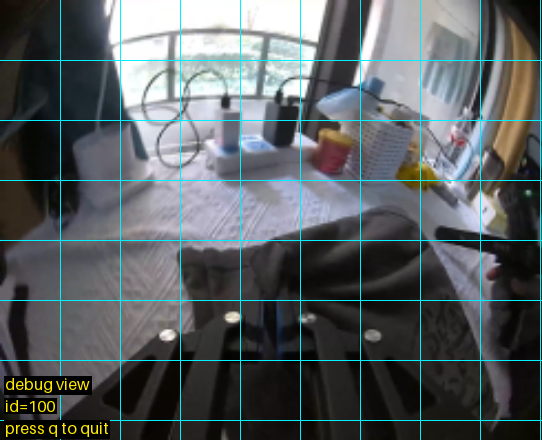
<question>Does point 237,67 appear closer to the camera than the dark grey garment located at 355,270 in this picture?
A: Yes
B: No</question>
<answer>B</answer>
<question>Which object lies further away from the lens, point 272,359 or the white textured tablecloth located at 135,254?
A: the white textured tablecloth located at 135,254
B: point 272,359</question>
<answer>A</answer>
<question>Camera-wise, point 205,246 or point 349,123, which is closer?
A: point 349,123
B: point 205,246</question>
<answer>B</answer>
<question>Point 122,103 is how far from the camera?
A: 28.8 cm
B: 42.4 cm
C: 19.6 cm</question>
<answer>C</answer>
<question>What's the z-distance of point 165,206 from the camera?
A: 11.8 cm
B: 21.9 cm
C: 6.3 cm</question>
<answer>B</answer>
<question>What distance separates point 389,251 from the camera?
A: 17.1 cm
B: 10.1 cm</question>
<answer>A</answer>
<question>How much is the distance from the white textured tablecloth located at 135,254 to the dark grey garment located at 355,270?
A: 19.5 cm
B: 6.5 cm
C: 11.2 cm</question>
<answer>A</answer>
